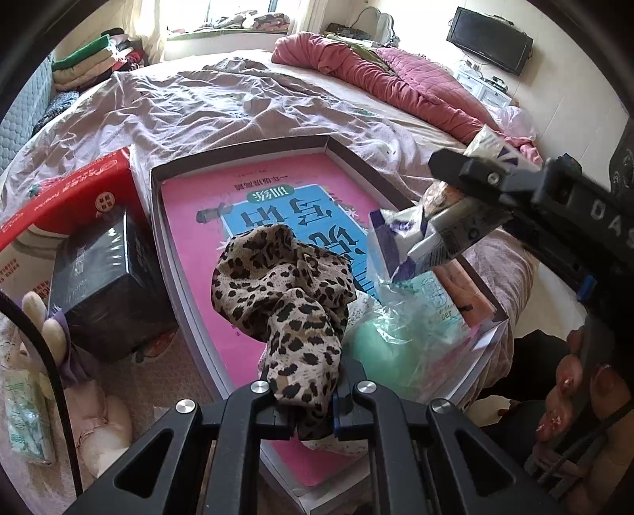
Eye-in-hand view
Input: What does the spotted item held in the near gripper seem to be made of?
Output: Soft fabric
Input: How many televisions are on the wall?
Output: There is one television on the wall.
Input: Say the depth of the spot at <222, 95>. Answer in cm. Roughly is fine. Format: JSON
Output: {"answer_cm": 41}
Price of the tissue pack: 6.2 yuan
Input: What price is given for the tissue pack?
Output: 6.2 yuan
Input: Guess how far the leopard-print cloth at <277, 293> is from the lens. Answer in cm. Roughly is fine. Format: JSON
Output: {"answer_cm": 10}
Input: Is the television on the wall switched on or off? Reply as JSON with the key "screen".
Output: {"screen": "off"}
